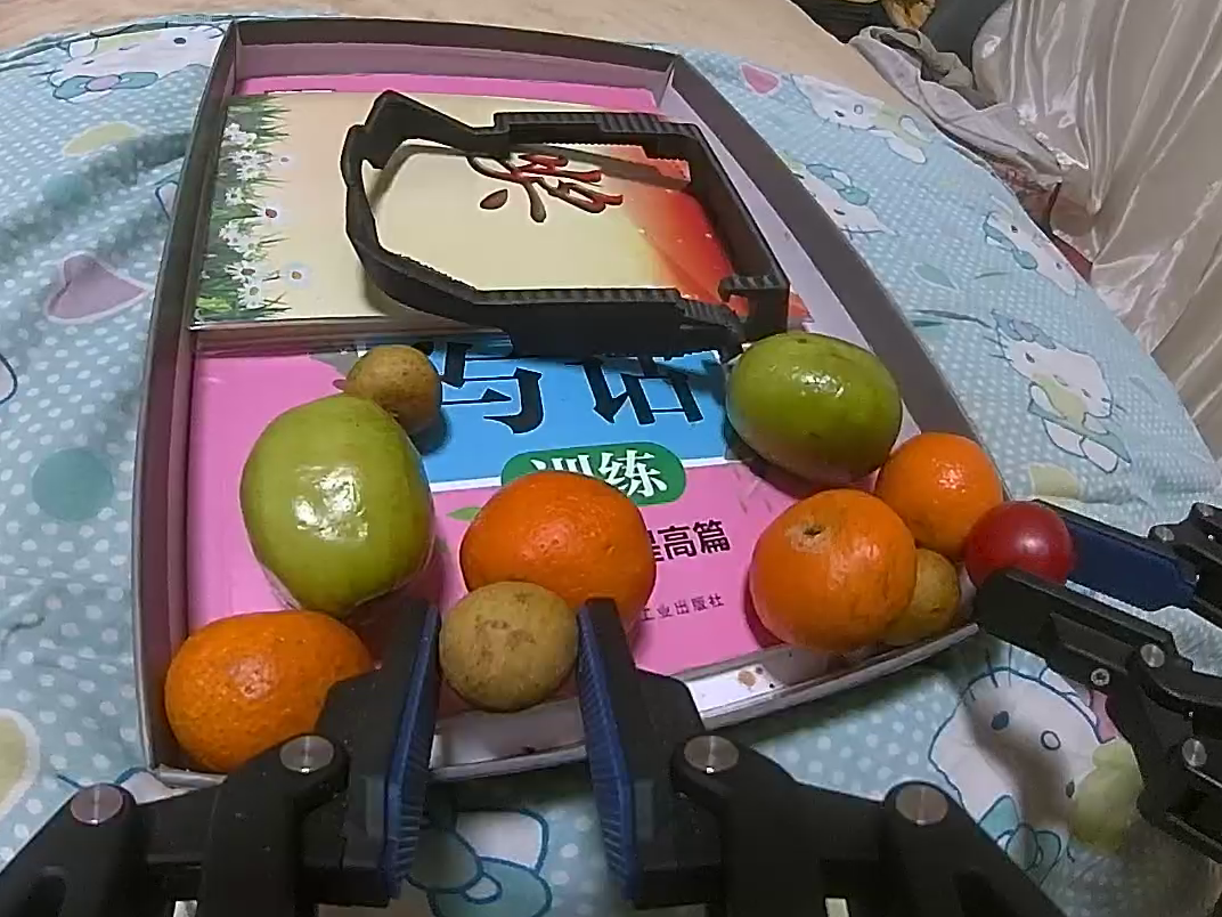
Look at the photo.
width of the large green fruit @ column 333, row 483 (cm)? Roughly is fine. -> About 4cm.
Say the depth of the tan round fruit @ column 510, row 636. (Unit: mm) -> About 109mm.
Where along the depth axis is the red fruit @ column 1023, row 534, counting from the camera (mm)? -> About 135mm.
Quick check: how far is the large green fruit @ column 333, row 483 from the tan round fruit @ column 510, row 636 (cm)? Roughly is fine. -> About 4cm.
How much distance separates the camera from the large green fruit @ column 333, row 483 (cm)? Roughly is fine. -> About 13cm.
